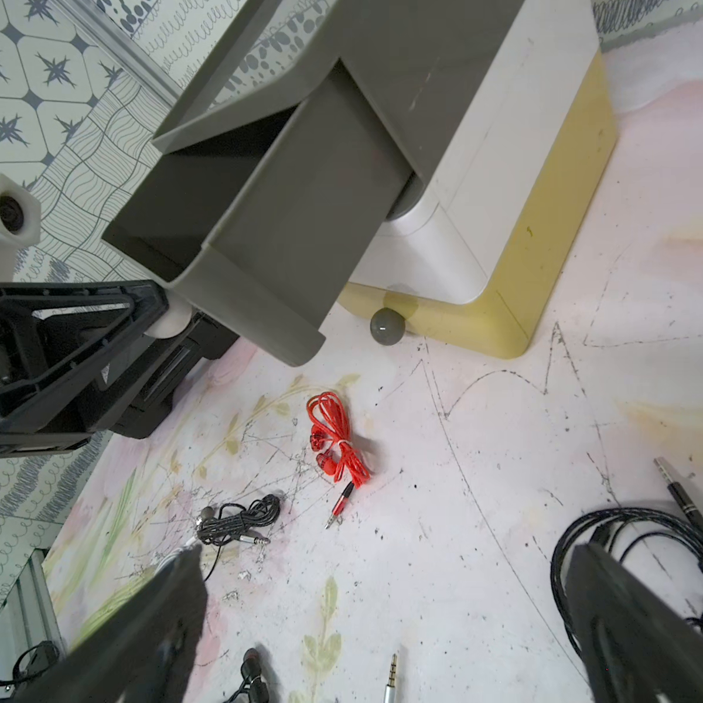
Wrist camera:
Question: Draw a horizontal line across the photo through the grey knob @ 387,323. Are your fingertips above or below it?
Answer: below

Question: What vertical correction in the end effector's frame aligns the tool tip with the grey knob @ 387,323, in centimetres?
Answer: 3.7 cm down

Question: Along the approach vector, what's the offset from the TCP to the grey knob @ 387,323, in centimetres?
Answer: approximately 22.1 cm

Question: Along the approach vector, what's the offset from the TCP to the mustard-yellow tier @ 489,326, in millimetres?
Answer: approximately 166 mm

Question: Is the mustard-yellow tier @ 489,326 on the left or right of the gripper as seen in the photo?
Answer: right

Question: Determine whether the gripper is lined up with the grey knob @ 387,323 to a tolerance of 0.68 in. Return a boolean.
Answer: false

